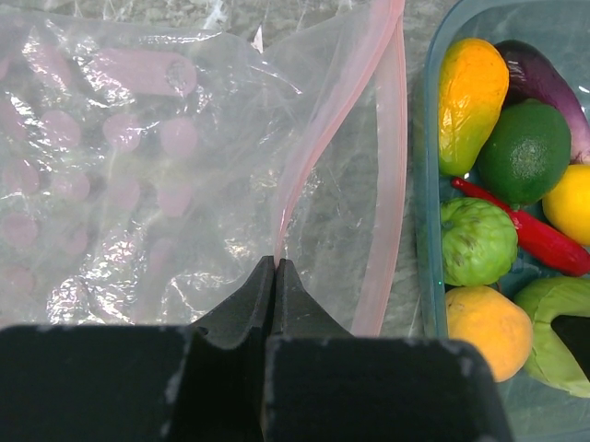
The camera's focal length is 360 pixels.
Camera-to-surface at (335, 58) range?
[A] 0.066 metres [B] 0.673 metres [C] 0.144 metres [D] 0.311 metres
D
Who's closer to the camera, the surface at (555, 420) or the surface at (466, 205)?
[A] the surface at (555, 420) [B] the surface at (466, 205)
B
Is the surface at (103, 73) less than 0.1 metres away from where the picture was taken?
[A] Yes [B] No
B
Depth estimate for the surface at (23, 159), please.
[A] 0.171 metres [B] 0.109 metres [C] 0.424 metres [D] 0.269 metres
D
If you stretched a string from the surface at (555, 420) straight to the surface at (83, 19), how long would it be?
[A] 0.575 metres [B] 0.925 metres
A
